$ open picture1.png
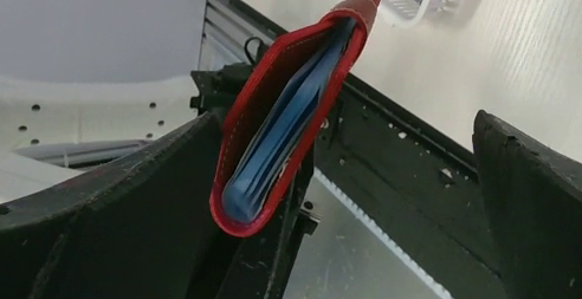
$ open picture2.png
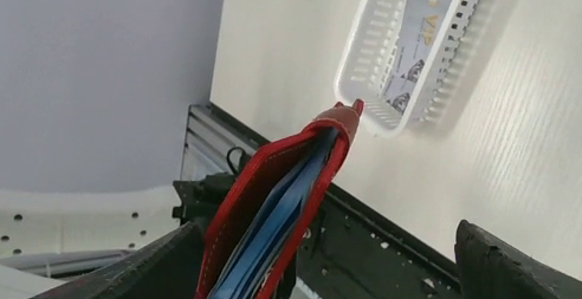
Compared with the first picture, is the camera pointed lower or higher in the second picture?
Higher.
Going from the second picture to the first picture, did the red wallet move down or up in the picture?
Up.
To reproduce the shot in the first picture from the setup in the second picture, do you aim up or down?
Down.
